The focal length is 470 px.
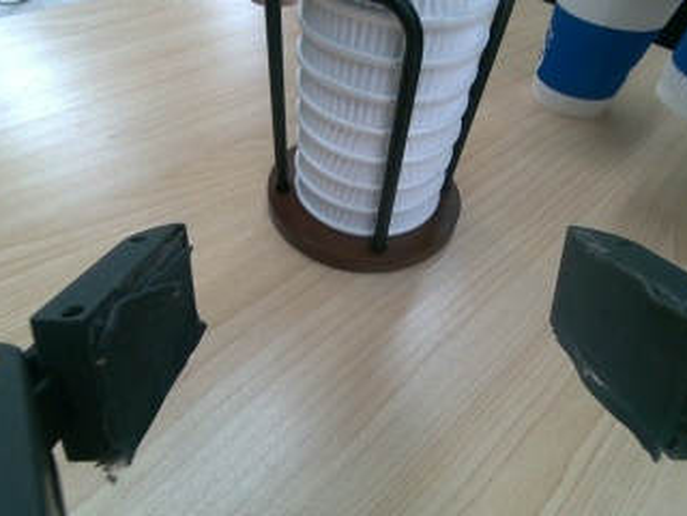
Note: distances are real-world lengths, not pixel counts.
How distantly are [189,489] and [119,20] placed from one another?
38.9cm

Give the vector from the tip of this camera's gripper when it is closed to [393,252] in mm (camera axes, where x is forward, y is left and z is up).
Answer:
(125, -20, -2)

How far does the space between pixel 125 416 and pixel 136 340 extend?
12mm

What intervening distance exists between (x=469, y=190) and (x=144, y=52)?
27.1 cm

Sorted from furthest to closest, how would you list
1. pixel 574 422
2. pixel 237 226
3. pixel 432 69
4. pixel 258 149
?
1. pixel 258 149
2. pixel 237 226
3. pixel 574 422
4. pixel 432 69

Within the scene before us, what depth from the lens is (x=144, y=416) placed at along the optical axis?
0.08 metres

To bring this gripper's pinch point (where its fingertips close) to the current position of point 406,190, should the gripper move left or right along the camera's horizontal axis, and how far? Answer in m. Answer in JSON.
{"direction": "right", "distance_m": 0.024}

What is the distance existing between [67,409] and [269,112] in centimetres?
28.1

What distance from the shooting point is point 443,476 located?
0.17 m

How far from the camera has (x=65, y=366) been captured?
6.8 centimetres

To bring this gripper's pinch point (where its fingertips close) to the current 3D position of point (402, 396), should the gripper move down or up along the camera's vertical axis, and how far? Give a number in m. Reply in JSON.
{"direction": "down", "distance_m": 0.063}

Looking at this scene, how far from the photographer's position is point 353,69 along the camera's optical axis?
0.574ft

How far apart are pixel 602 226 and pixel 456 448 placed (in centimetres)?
17.3

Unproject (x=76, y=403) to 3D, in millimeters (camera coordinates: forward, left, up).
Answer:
(70, 40, -22)

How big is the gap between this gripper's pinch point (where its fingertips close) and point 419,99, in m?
0.09

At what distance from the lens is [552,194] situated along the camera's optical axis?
293 millimetres

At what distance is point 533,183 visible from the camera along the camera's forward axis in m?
0.30

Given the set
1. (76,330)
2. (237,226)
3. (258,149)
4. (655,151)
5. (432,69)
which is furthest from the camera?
(655,151)

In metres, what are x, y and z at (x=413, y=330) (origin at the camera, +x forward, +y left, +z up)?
(0.217, -0.032, -0.033)

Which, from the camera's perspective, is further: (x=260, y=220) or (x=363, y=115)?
(x=260, y=220)

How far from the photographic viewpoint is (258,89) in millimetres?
342

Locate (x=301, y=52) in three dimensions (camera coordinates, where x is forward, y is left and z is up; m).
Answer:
(0.191, 0.017, 0.084)

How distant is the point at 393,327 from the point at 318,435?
0.06 m

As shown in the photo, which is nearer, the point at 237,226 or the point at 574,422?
the point at 574,422

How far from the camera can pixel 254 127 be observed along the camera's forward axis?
0.31m

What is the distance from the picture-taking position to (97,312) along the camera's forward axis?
0.226ft

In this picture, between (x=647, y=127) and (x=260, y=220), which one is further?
(x=647, y=127)
